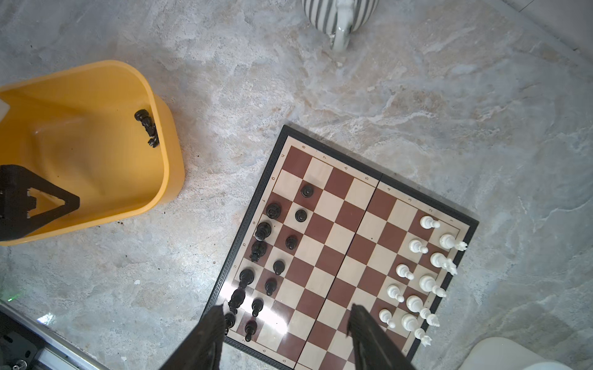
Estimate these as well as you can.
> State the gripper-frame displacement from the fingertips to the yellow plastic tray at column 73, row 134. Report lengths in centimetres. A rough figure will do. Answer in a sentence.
Expressed in the hand's own frame, the displacement to the yellow plastic tray is 30 cm left, 3 cm up and 25 cm forward.
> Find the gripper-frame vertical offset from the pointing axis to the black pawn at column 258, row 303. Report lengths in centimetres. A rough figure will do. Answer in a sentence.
For the arm to point straight at the black pawn at column 258, row 303, its up/down shift in the gripper's own frame is 16 cm down.
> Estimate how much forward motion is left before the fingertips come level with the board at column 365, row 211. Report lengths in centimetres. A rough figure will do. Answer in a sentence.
Measured along the approach axis, the fingertips are short of the board by 18 cm.
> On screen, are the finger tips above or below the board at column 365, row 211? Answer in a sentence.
In the camera image, the finger tips are below the board at column 365, row 211.
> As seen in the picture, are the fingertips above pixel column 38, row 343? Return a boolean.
True.
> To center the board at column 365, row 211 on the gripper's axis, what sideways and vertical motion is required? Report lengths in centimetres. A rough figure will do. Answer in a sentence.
The alignment correction needed for the board at column 365, row 211 in the gripper's own frame is 11 cm right and 5 cm down.
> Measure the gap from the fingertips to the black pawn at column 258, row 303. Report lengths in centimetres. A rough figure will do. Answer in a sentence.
The gap between the jaw tips and the black pawn at column 258, row 303 is about 21 cm.
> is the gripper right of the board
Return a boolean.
false
